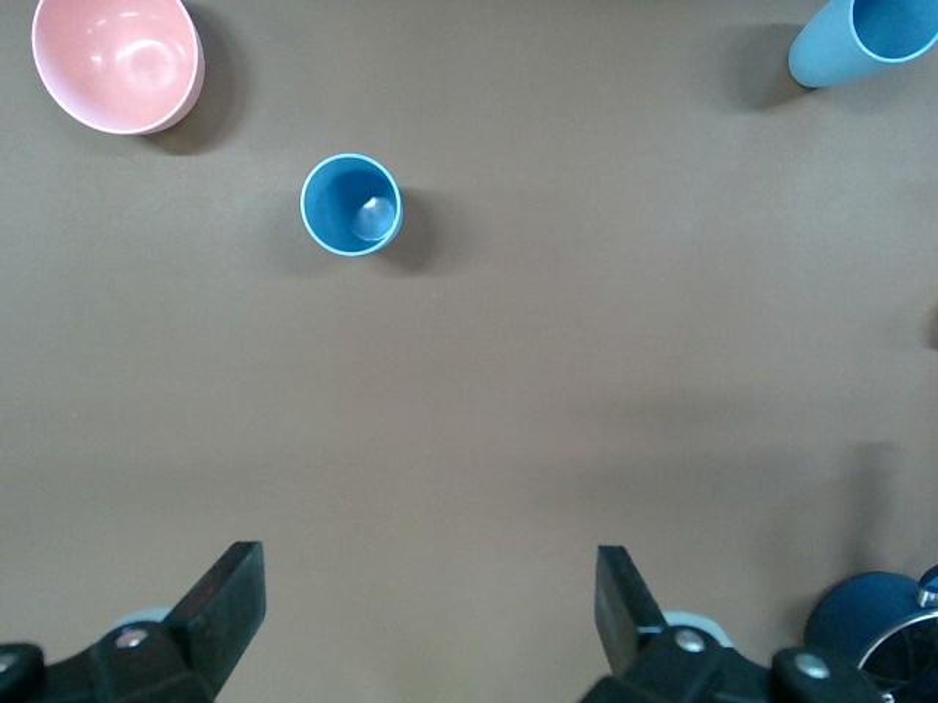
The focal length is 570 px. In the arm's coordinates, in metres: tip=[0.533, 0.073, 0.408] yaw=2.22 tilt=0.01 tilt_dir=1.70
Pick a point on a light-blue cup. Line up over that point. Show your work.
Light-blue cup: at (349, 196)
Where the gripper would land: (454, 363)
Gap right in the image: about -0.093 m
Gap up in the image: about 0.161 m
Image right, in the arm's axes = (cos(yaw), sin(yaw)) = (cos(2.22), sin(2.22)) = (-0.605, 0.797)
Image up, in the arm's axes = (-sin(yaw), cos(yaw)) = (-0.797, -0.605)
Move = gap right * image right + gap up * image up = -0.093 * (-0.605, 0.797) + 0.161 * (-0.797, -0.605) = (-0.072, -0.172) m
Target = tip + move = (0.533, 0.073) + (-0.072, -0.172) = (0.461, -0.099) m
Distance to move = sqrt((-0.072)^2 + (-0.172)^2) = 0.186 m
Lined up already (within 0.02 m)? 0.186 >= 0.02, so no
